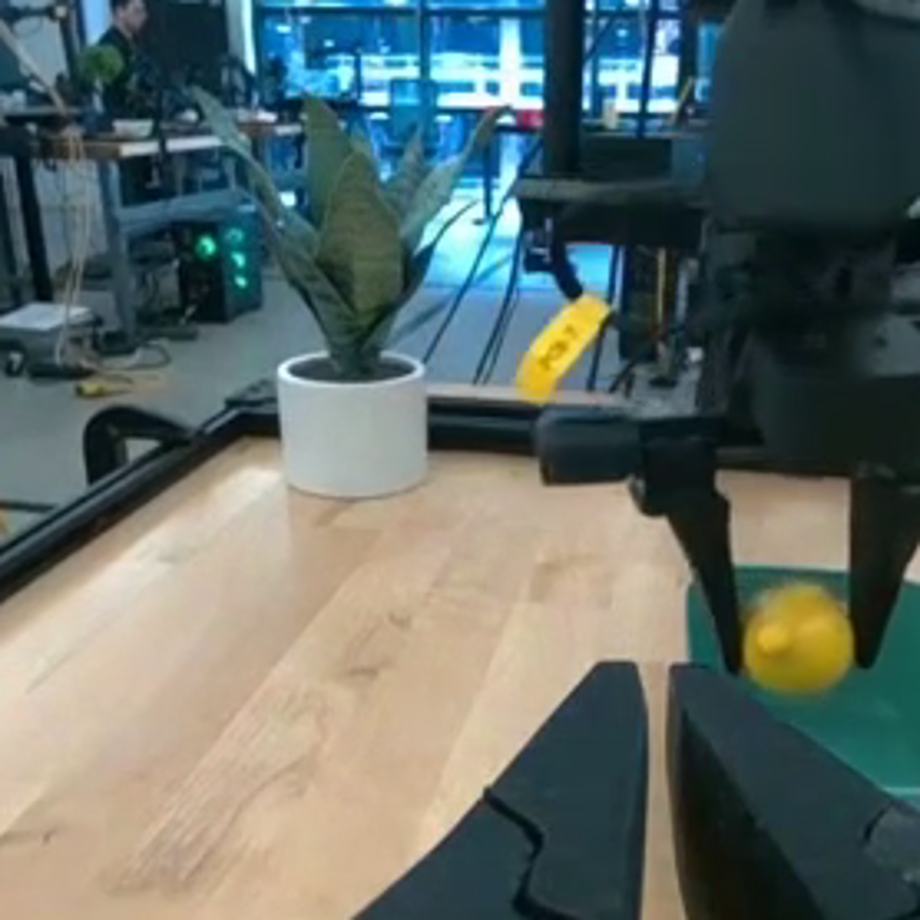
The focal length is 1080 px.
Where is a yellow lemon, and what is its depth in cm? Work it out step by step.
Pixel: (795, 643)
Opposite edges: (797, 584), (797, 693)
Apparent span = 693 - 584 = 109 px
Real span ~ 3.9 cm
Depth = focal length * real span / apparent span = 1080 * 3.9 / 109 = 38.6 cm
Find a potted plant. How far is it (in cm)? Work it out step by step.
Pixel: (352, 253)
Opposite edges: (325, 493), (345, 133)
Apparent span = sqrt((345 - 325)**2 + (493 - 133)**2) = 361 px
Real span ~ 21.4 cm
Depth = focal length * real span / apparent span = 1080 * 21.4 / 361 = 64.0 cm
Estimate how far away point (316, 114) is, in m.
0.60
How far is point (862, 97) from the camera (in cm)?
26.7
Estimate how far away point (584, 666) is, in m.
0.49
